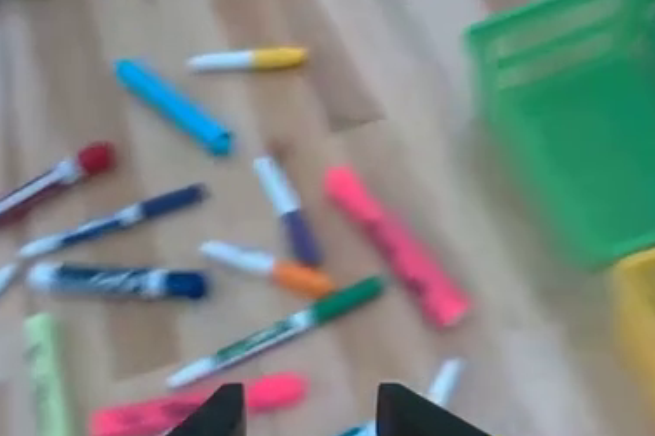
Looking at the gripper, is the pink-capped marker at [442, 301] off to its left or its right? Right
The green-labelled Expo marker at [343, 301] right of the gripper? Yep
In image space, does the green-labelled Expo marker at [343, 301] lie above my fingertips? Yep
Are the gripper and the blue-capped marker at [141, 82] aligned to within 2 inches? Nope
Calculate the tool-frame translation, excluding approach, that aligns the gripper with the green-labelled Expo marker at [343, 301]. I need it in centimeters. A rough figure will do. Right by 4 centimeters, down by 6 centimeters
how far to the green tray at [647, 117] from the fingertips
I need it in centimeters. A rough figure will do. About 33 centimeters
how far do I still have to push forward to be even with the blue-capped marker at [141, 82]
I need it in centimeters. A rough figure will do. About 35 centimeters
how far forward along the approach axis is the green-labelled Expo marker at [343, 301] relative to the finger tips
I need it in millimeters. About 207 millimeters
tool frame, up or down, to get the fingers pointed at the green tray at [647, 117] Up
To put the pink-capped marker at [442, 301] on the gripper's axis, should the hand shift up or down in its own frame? Down
